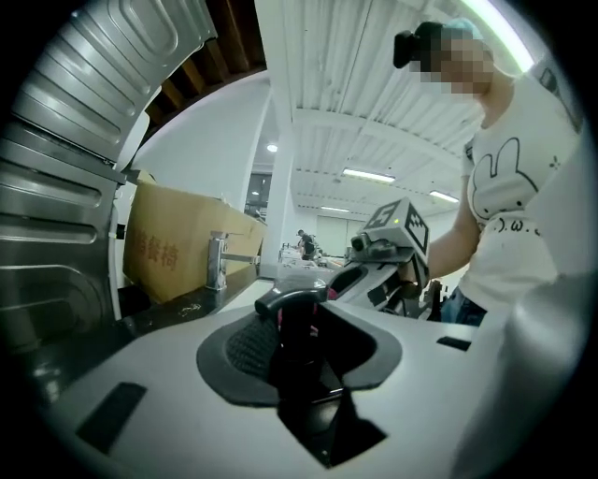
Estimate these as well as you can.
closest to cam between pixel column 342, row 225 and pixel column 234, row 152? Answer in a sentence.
Pixel column 234, row 152 sits closer.
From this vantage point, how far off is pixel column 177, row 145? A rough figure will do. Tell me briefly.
About 40 inches from the camera.
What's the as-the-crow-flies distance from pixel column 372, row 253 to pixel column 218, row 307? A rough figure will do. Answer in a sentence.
It's about 13 inches.
